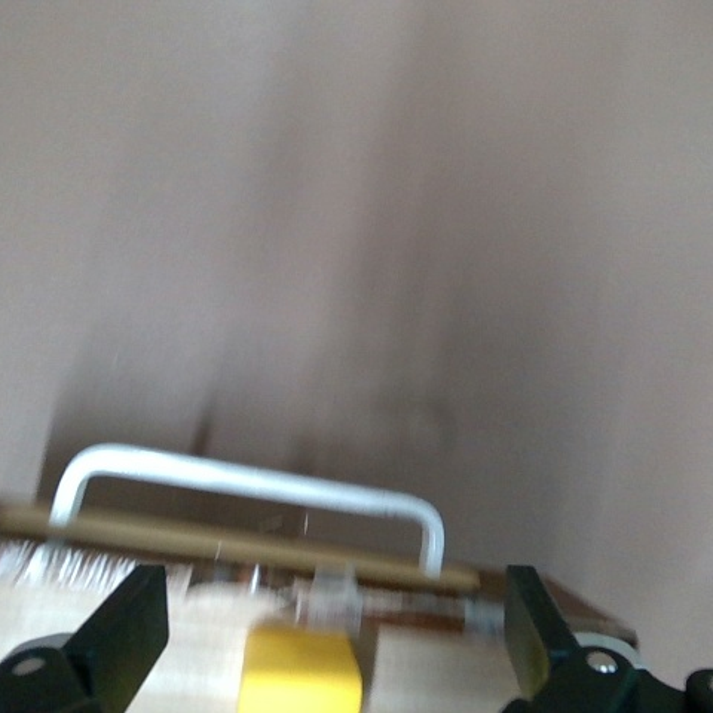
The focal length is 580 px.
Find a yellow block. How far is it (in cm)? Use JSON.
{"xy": [297, 669], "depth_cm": 24.3}
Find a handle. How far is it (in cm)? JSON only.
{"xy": [66, 505], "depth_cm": 28.0}
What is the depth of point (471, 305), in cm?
41.9
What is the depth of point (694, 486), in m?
0.45
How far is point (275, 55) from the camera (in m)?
0.40
